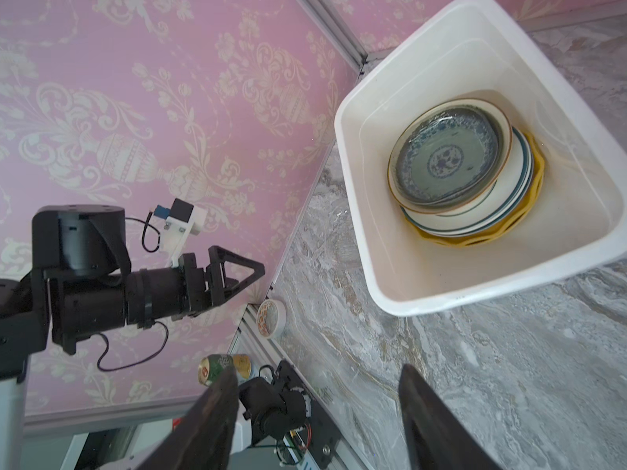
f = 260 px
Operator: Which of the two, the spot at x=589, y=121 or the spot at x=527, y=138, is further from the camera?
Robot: the spot at x=527, y=138
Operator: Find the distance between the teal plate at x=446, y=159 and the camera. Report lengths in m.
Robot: about 0.41 meters
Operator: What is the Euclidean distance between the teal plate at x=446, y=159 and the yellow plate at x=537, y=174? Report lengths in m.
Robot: about 0.11 meters
